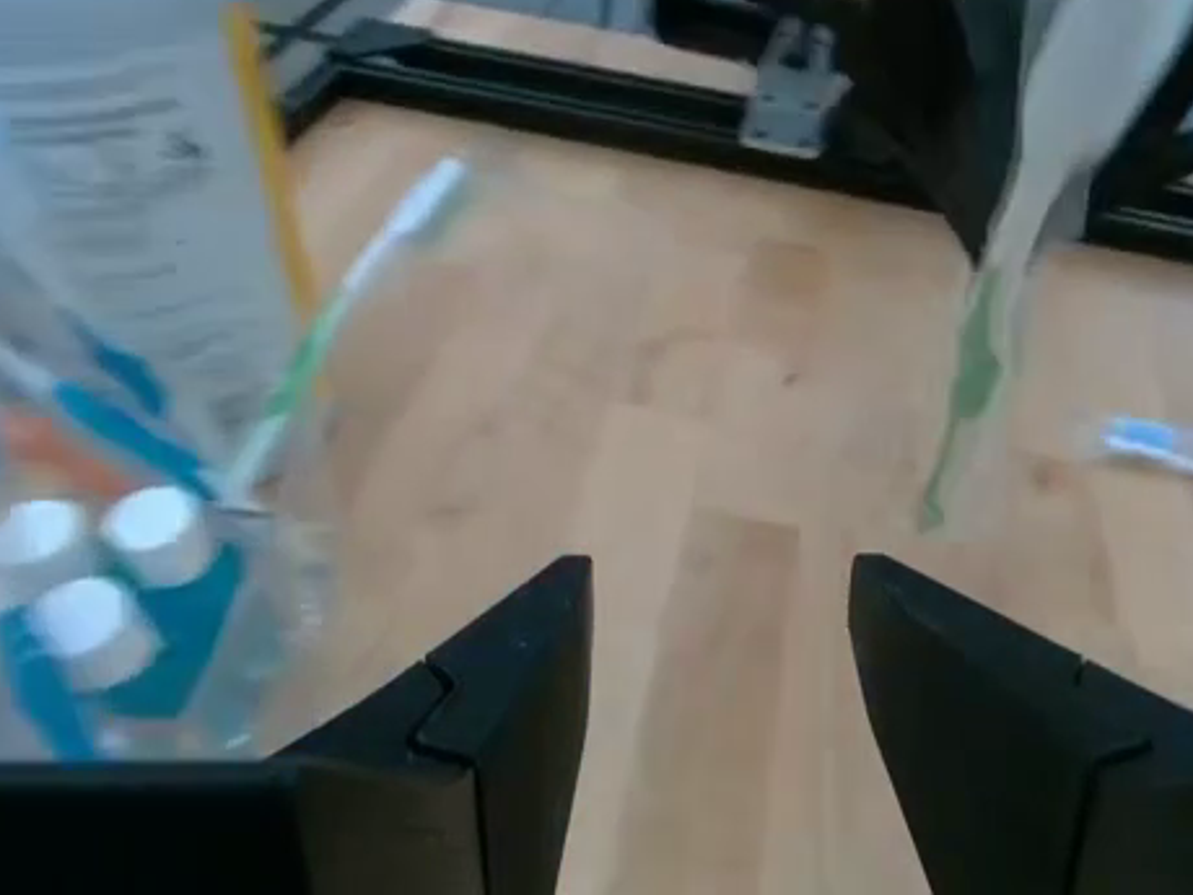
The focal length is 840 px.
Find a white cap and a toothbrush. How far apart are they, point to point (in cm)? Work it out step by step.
White cap: at (94, 631), depth: about 20.7 cm
Toothbrush: at (265, 442), depth: about 29.2 cm
Gap in the image plane: about 4.7 cm
Depth gap = 29.2 - 20.7 = 8.5 cm
Distance = sqrt(gap in the image plane^2 + depth gap^2) = sqrt(4.7^2 + 8.5^2) = 9.7 cm
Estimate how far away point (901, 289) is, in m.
0.489
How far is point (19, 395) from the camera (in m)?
0.234
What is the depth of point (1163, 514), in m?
0.389
